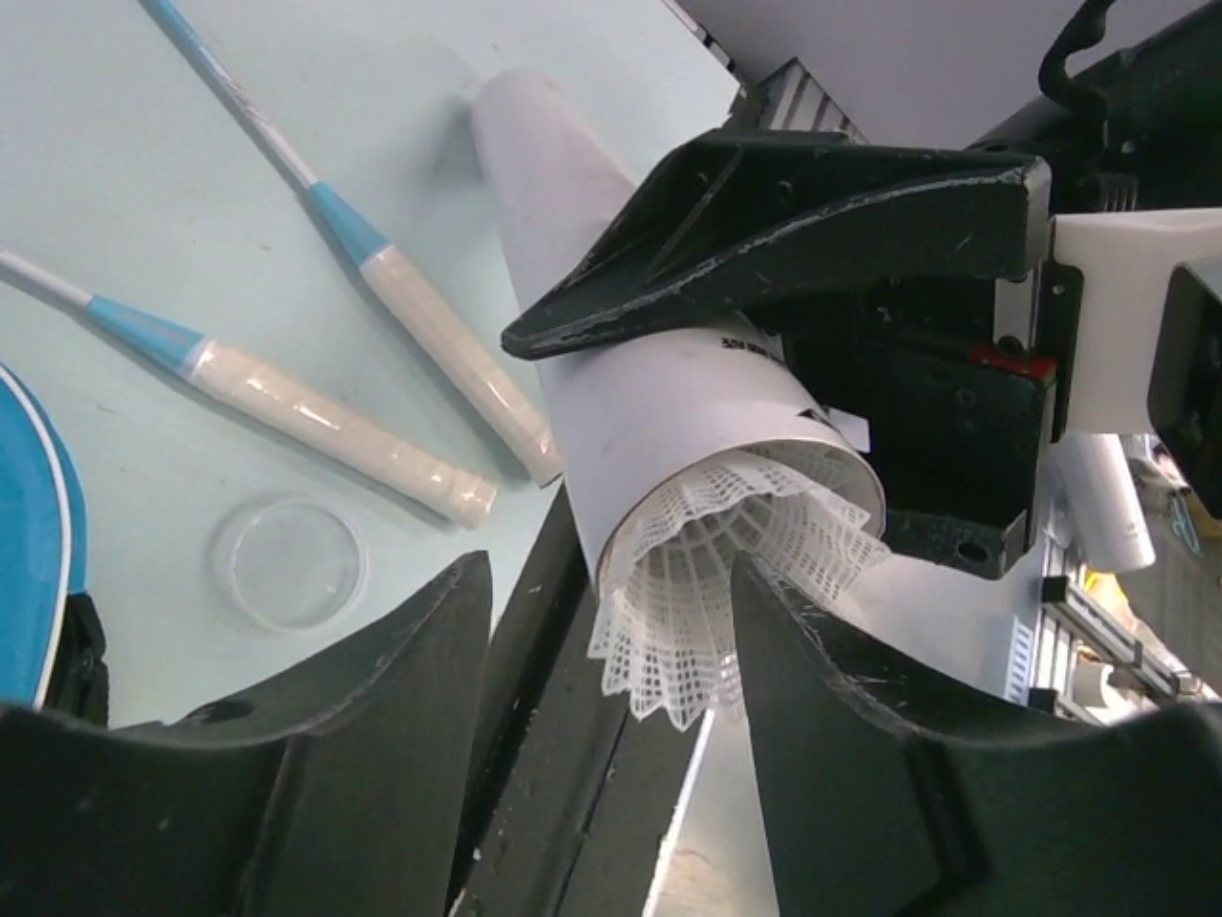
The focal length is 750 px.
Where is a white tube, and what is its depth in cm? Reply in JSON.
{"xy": [226, 373], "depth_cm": 34.9}
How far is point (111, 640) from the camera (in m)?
0.322
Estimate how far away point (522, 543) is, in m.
0.446
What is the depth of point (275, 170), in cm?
39.7
